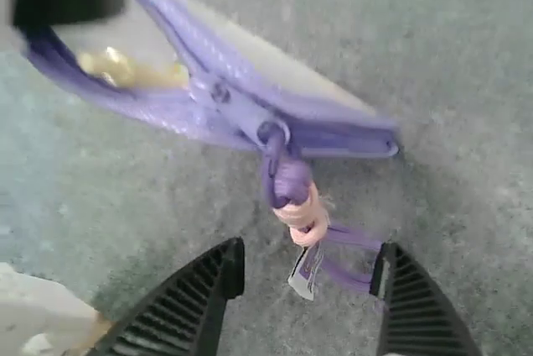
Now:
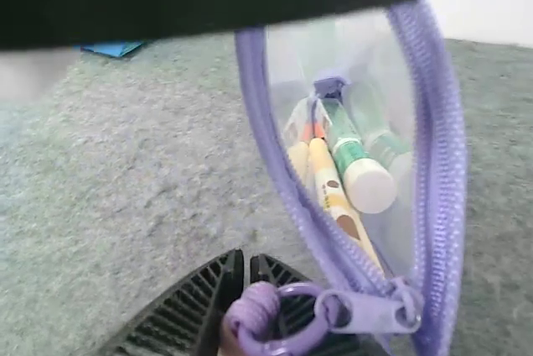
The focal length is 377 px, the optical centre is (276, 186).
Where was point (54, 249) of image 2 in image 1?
[106, 168]
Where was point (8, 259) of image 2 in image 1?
[63, 176]
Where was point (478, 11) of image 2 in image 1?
out of view
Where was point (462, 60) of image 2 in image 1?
out of view
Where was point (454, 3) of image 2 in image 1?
out of view
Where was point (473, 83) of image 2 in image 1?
out of view
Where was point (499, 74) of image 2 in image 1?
out of view
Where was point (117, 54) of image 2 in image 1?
out of view
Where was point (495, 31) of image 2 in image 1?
out of view
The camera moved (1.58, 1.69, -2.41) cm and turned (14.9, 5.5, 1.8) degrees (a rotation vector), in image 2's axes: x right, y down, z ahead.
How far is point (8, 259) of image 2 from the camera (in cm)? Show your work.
In image 1: (63, 176)
Lens distortion: small
Without the rotation = (63, 176) rotated by (-14.9, -5.5, -1.8) degrees = (6, 286)
Parallax in y = 286 - 259 = 27 px
Pixels from centre = 286 - 186 = 100 px
Depth = (focal length * move down - pixels from centre * move ahead) / parallax = (377 * 1.69 - 100 * (-2.41)) / 27 = (637.13 - (-241)) / 27 = 878.13 / 27 = 32.5 cm
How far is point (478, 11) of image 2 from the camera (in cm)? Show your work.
In image 1: out of view, so can't triangulate
Depth ~ 40.7 cm
